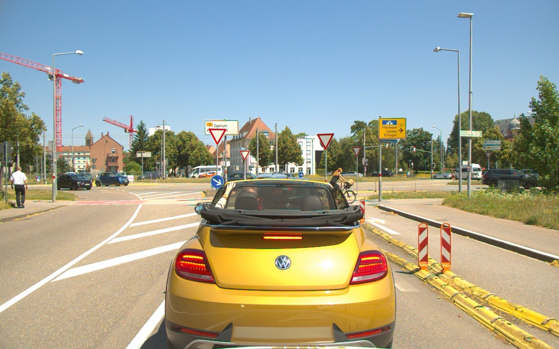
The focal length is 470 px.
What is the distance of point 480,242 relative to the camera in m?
10.8

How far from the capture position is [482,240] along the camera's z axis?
437 inches

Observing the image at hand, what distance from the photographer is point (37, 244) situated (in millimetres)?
10753

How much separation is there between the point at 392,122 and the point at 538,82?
7.37m

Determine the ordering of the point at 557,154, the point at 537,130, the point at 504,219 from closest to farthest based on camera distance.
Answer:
the point at 504,219 < the point at 557,154 < the point at 537,130

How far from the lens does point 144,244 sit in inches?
405

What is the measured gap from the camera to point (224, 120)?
83.4 feet

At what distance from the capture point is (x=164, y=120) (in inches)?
2767

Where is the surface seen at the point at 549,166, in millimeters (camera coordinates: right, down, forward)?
(13493, -232, 23894)

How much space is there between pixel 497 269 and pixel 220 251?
19.5 ft

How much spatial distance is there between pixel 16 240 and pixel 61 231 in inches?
62.3

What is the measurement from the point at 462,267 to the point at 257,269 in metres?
5.29

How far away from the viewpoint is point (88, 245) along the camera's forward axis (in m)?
10.3

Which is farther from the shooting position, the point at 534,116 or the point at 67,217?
the point at 534,116

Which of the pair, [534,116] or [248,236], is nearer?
[248,236]

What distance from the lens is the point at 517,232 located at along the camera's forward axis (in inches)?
452

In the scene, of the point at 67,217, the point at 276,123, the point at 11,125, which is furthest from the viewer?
the point at 276,123

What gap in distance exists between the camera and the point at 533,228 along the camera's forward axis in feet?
39.8

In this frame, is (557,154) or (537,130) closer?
(557,154)

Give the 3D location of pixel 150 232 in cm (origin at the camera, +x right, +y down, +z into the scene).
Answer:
(-347, 152, 1224)

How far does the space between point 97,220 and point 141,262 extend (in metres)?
9.09

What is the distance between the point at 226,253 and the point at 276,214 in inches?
23.8

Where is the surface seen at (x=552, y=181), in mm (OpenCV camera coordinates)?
(13952, 475, 24403)
